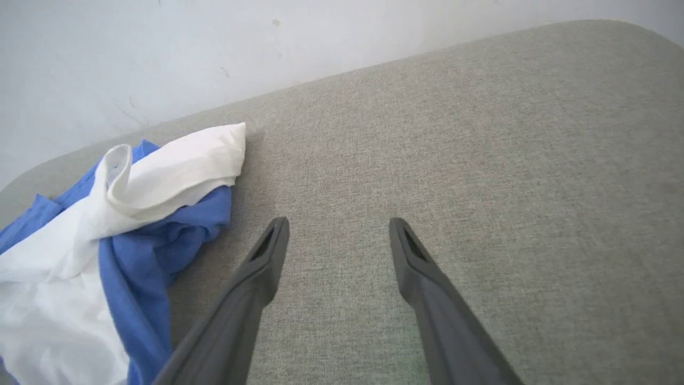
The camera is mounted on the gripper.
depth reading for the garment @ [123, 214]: 15 cm
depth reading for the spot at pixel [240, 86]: 48 cm
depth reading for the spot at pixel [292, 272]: 17 cm
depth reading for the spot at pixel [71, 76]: 47 cm
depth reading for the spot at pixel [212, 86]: 49 cm
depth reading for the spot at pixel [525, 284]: 14 cm
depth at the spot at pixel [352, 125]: 25 cm
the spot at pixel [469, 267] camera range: 15 cm
